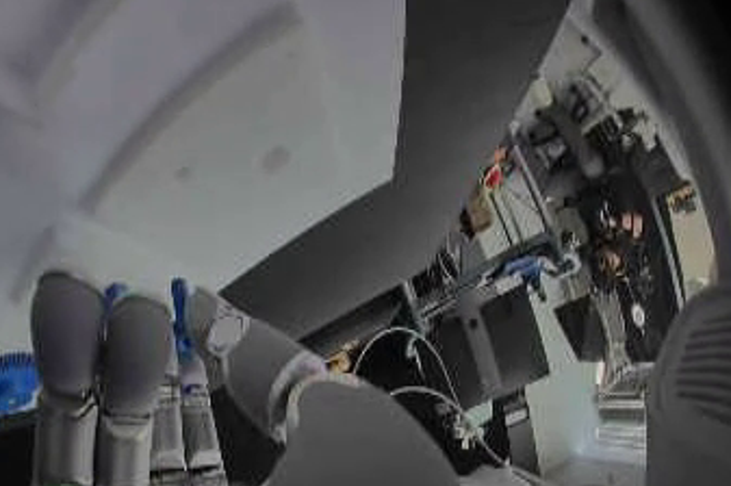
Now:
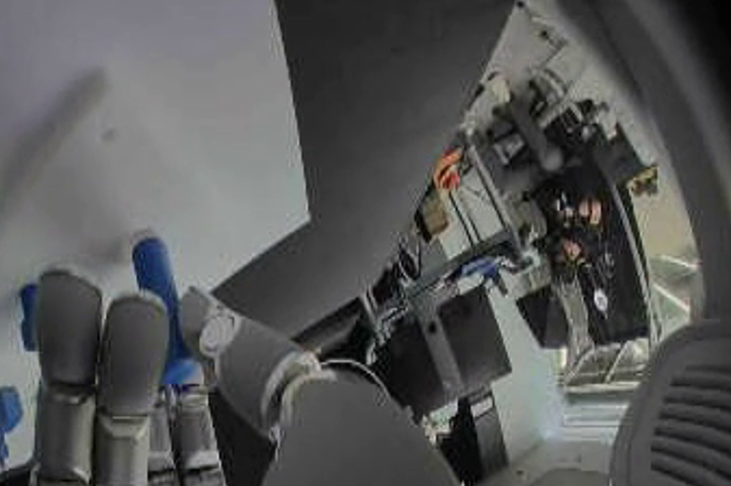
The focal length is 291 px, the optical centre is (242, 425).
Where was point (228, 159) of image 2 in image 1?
[349, 113]
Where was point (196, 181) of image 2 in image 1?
[324, 124]
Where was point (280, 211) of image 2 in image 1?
[370, 170]
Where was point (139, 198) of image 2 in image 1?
[284, 126]
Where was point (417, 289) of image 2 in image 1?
[458, 285]
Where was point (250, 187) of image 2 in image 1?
[356, 142]
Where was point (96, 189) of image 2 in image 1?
[261, 106]
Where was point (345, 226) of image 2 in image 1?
[412, 198]
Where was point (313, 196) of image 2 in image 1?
[397, 159]
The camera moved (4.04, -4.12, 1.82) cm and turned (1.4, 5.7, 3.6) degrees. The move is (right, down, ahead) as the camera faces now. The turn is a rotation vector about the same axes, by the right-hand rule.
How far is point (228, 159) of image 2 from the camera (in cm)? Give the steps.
Match in image 1: (349, 113)
Lens distortion: too large to triangulate
Depth by eye ≈ 9.8 cm
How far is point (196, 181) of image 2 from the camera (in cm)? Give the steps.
Match in image 1: (324, 124)
Lens distortion: too large to triangulate
Depth by eye ≈ 10.1 cm
